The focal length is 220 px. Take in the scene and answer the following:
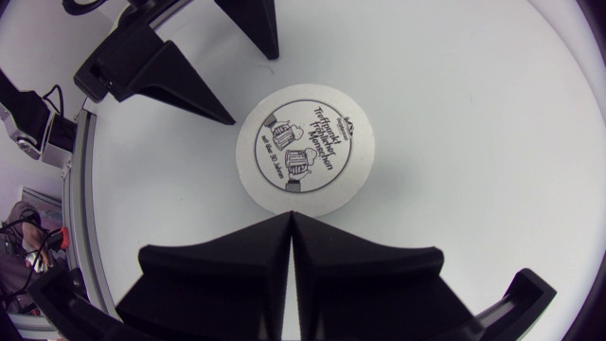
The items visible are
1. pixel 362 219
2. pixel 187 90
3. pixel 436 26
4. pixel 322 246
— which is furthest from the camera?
pixel 436 26

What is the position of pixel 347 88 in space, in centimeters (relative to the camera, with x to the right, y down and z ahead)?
(4.0, -5.4, 15.5)

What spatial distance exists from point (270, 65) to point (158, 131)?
13.6 centimetres

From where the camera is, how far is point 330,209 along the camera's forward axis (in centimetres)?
13.5

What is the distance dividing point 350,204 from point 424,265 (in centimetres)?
8.9

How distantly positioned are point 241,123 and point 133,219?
15.9 centimetres

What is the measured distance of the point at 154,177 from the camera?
0.181 meters

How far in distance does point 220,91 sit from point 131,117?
0.153 m

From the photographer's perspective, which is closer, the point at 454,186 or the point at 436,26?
the point at 454,186

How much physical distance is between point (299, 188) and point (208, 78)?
147mm

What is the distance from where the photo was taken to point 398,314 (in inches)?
1.46

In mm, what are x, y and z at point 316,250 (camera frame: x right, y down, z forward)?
(7, 30, 67)

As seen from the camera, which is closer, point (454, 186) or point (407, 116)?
point (454, 186)

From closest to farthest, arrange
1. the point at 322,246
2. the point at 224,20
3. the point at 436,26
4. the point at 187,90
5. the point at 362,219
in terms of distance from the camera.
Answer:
1. the point at 322,246
2. the point at 187,90
3. the point at 362,219
4. the point at 436,26
5. the point at 224,20

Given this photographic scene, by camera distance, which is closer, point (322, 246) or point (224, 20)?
point (322, 246)

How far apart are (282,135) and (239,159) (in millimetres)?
38

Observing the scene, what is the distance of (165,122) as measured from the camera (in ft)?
0.647

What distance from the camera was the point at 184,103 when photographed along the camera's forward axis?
11.5 cm

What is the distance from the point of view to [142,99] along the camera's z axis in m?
0.226

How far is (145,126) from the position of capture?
0.207 meters

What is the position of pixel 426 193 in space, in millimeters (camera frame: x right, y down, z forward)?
(86, 22, 122)

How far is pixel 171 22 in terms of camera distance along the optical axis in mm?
275

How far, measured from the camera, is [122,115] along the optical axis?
9.19 inches
